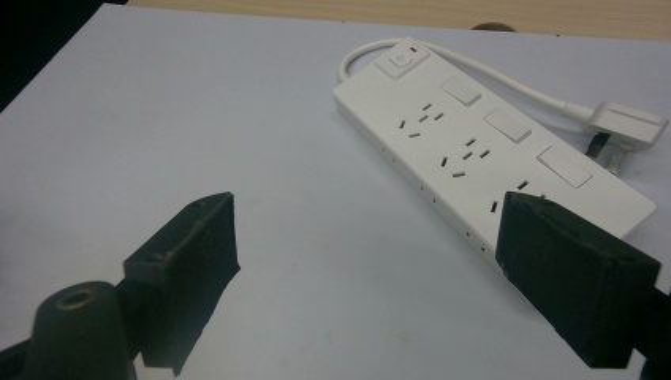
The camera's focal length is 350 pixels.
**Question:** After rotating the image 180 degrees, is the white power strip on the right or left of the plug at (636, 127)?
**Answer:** right

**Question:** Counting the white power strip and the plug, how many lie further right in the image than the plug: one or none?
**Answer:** none

